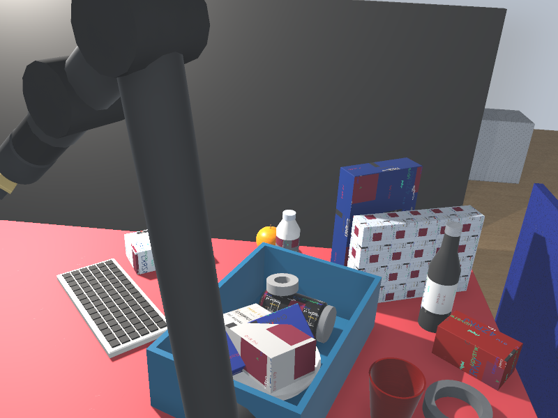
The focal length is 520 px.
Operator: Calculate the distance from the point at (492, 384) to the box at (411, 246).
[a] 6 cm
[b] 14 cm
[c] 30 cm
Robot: [c]
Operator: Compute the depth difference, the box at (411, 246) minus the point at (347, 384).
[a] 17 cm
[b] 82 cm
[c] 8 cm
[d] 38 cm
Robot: [a]
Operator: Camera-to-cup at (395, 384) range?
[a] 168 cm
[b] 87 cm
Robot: [b]
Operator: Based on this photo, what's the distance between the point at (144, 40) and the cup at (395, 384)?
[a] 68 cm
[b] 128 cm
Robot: [a]
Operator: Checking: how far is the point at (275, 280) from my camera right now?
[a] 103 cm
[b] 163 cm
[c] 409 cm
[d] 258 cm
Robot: [a]
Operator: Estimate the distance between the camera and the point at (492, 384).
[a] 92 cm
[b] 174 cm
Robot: [a]
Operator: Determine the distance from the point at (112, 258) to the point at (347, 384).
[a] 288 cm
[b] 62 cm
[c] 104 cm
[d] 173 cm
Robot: [b]
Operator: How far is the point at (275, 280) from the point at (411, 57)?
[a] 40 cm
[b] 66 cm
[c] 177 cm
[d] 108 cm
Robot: [b]
